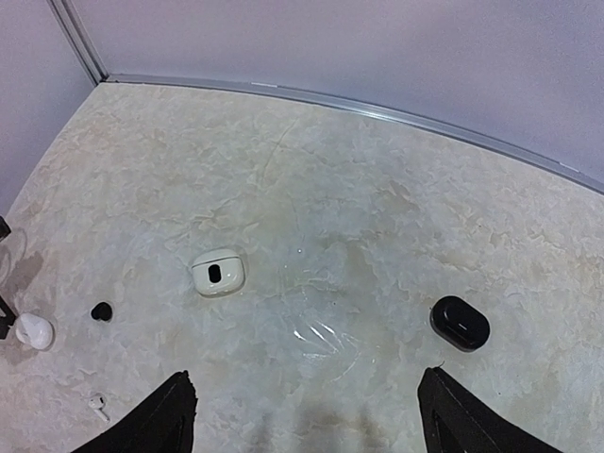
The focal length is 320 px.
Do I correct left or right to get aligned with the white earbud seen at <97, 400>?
left

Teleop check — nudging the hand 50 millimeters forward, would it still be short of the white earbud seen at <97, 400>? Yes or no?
yes

